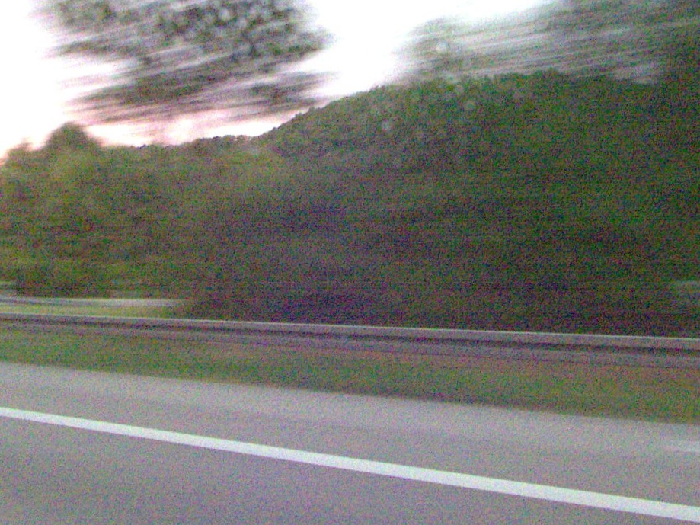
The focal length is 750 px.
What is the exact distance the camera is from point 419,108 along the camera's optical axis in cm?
1382

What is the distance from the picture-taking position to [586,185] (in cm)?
1232

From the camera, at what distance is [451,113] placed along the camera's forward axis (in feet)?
46.2

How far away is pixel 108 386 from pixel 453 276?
248 inches

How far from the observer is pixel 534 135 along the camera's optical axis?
1341 centimetres

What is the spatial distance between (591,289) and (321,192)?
226 inches

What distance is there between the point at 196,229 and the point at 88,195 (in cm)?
3896

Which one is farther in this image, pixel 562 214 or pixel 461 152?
pixel 461 152

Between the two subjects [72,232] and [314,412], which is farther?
[72,232]

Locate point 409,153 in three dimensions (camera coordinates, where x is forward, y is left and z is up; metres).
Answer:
(13.90, -1.08, 1.93)

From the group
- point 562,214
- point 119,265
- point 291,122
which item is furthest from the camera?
point 119,265

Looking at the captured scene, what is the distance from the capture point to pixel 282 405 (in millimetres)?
8450

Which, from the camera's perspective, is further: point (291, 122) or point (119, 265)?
point (119, 265)

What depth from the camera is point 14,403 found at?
859 cm

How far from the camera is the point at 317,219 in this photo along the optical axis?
15597 millimetres

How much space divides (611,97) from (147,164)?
46.9 meters

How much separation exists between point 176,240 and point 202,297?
1.91m

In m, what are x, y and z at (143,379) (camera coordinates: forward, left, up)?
(10.40, 2.92, -1.59)

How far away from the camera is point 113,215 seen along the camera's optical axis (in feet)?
165

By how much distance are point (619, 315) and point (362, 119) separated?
5.75 m

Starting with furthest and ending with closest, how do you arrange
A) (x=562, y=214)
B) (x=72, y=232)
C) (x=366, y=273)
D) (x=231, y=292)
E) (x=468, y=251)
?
(x=72, y=232)
(x=231, y=292)
(x=366, y=273)
(x=468, y=251)
(x=562, y=214)

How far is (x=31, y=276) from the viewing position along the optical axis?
47.6 meters

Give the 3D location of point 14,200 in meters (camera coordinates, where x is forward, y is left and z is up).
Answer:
(50.63, 23.13, 4.11)
